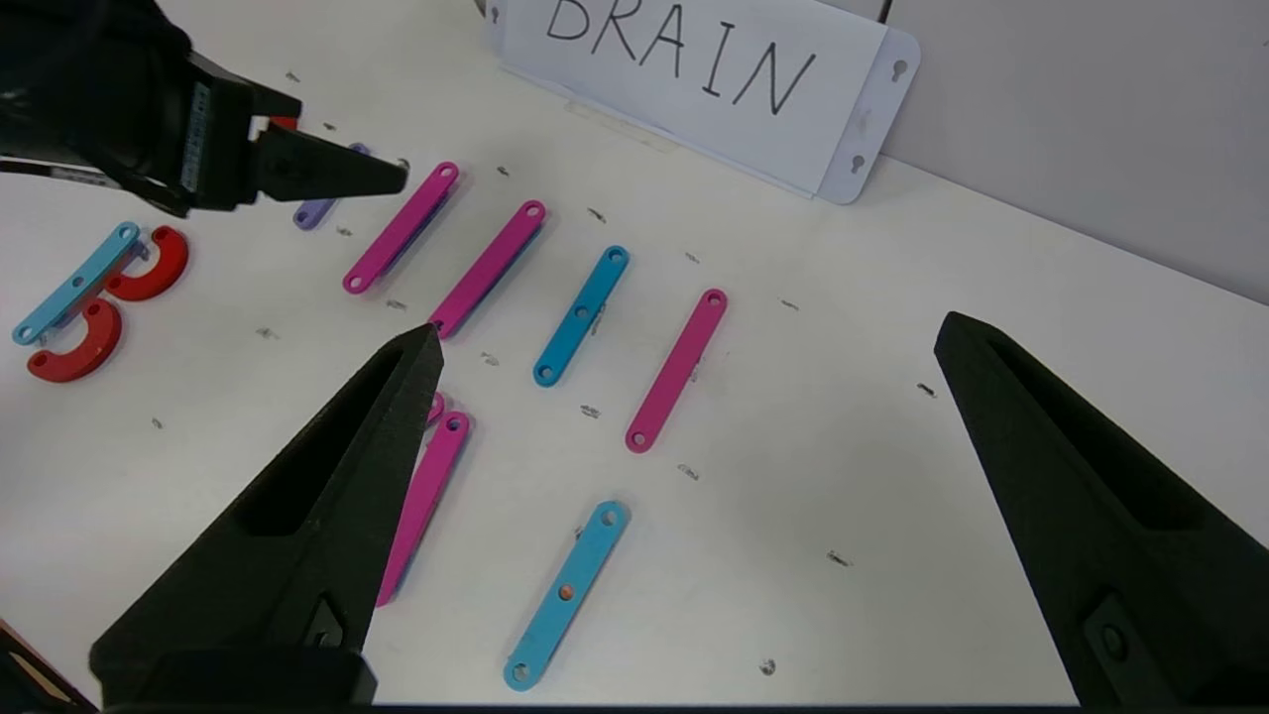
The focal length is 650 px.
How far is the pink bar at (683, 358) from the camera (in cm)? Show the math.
Actual size ≈ 13.0 cm
Edges: (632, 451), (721, 290)
Size in the image = √((721 − 632)² + (451 − 290)²) = 184 px
Depth = focal length × actual size / size in the image = 650 × 13.0 / 184 = 45.9 cm
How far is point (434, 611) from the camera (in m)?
0.394
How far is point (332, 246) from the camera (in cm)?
50.2
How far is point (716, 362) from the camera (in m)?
0.442
